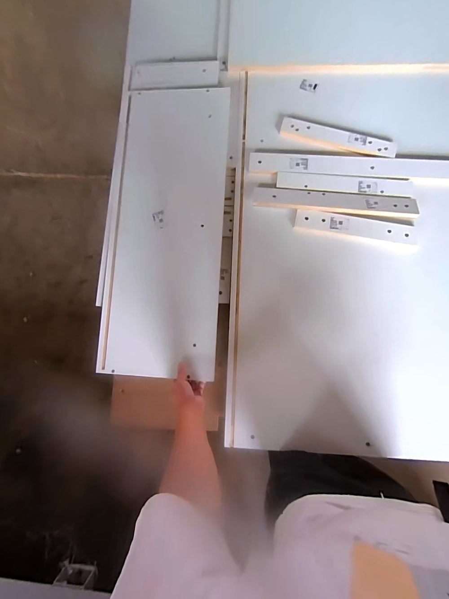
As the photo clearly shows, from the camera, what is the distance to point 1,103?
4.982 ft

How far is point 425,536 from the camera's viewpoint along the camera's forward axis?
1.015 feet

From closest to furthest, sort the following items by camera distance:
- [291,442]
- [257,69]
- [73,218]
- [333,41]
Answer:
[291,442]
[257,69]
[333,41]
[73,218]

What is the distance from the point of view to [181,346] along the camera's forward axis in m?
0.77

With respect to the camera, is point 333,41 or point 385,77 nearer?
point 385,77

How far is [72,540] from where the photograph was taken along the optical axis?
1.29 metres

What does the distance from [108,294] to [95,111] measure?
54.78 inches

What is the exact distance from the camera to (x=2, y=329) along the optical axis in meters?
1.49

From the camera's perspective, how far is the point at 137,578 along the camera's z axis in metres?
0.24

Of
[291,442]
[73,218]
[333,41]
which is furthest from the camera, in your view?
[73,218]

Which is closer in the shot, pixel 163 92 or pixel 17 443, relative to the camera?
pixel 163 92

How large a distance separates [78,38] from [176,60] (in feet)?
3.73

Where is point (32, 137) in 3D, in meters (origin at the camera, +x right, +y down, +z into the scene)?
(-1.098, -0.929, 1.535)

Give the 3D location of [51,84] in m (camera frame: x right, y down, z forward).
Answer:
(-0.992, -1.235, 1.542)

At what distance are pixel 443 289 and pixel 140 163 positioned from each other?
3.287 ft

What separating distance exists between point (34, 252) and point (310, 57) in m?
1.64

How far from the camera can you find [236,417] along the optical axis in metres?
0.77

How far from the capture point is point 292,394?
80.3 cm

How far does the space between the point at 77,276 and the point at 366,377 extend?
1.42 m

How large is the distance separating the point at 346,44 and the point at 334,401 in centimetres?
136.7

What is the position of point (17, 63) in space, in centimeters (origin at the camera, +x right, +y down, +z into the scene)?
(-117.4, -133.9, 152.0)

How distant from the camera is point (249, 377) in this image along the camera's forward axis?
80.2 centimetres

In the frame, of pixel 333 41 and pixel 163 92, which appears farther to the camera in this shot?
pixel 333 41
